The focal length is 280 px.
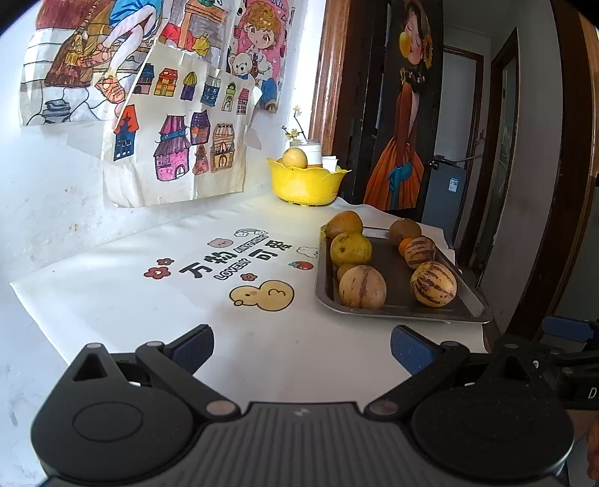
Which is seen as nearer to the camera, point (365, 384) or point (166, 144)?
point (365, 384)

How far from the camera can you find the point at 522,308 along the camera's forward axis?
85.1cm

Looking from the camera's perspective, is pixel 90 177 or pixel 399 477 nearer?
pixel 399 477

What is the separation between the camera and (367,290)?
250 millimetres

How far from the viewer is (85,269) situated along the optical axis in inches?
9.84

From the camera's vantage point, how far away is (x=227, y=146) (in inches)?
20.79

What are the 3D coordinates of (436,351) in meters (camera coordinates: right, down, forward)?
(0.049, 0.034, 0.091)

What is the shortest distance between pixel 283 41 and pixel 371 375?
2.539ft

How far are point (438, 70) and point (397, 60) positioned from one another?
0.549 meters

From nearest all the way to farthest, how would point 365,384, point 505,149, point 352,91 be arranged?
point 365,384 < point 352,91 < point 505,149

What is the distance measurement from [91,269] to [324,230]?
35.7 cm

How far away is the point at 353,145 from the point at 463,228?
186.9 cm

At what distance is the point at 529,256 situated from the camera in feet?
3.286

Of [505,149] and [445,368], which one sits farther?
[505,149]

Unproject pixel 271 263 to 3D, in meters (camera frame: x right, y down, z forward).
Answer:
(-0.039, 0.003, 0.346)

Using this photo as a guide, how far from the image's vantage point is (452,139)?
2.067 metres

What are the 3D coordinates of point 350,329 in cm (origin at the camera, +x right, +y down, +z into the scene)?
(4.1, 6.0, 23.8)

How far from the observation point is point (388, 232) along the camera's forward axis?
0.459m

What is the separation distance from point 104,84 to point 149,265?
9.89 inches

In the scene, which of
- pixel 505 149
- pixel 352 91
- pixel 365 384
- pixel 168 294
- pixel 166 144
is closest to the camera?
pixel 365 384

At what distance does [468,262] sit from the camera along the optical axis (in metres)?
2.268

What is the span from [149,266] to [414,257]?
1.112 feet

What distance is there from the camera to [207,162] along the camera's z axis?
48.5 centimetres
